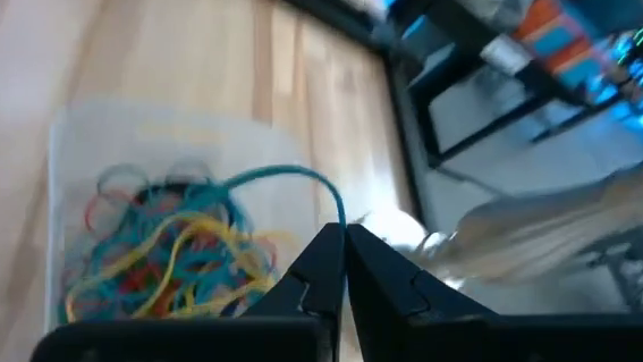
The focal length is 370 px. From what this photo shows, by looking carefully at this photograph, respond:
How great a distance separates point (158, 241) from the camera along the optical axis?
213 millimetres

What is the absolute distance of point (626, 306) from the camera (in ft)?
8.879

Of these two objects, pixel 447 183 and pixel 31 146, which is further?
pixel 447 183

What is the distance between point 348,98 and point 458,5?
2.496ft

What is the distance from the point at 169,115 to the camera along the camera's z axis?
301 millimetres

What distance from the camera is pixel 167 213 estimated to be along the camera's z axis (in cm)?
23.0

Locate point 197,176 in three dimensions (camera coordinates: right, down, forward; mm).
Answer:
(-98, -4, 292)

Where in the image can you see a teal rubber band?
(279, 170)

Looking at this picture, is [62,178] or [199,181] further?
[199,181]

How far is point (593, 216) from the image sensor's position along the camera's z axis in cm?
21.3

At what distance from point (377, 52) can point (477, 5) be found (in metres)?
0.688

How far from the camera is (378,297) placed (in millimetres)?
75

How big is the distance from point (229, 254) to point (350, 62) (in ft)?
1.205

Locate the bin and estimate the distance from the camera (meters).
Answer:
(81, 173), 0.240 meters

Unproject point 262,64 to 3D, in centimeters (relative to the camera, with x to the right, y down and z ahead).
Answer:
(-6.4, -12.6, 39.8)

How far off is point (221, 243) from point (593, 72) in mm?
1632

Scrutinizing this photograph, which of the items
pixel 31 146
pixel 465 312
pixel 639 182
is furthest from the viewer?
pixel 31 146

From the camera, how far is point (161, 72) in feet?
1.033

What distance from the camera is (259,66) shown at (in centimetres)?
39.3
